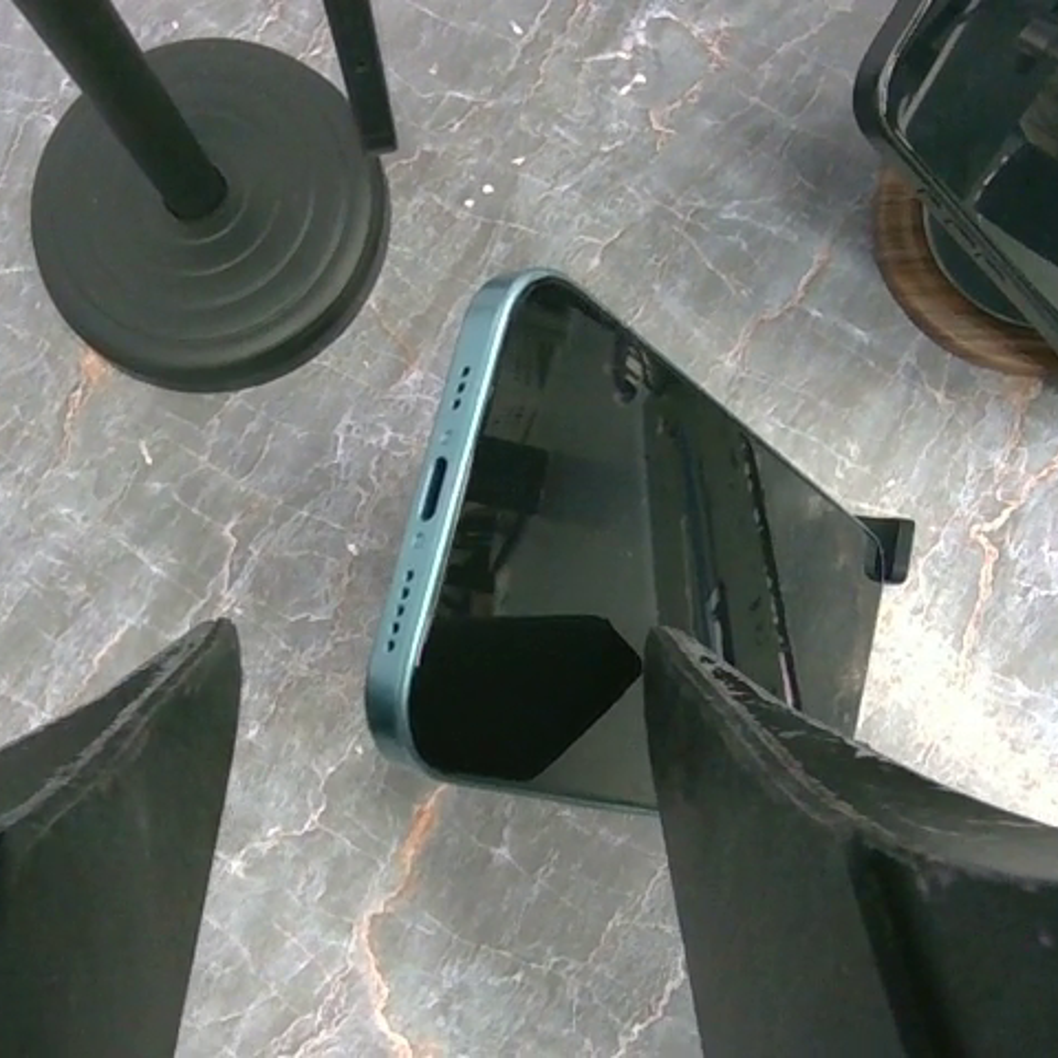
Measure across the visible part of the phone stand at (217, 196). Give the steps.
Real span ≈ 11.2 cm
Opposite edges: (31, 196), (389, 196)
Span in the image = 389 − 31 = 358 px
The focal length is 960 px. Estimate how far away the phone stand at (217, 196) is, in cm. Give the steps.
Distance from the camera = focal length × real span ÷ span in the image = 960 × 11.2 ÷ 358 = 30.0 cm
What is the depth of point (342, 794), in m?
0.282
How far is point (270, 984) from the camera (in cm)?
27.7
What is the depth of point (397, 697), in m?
0.117
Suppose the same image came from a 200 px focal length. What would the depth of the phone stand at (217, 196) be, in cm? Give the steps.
Distance from the camera = focal length × real span ÷ span in the image = 200 × 11.2 ÷ 358 = 6.3 cm
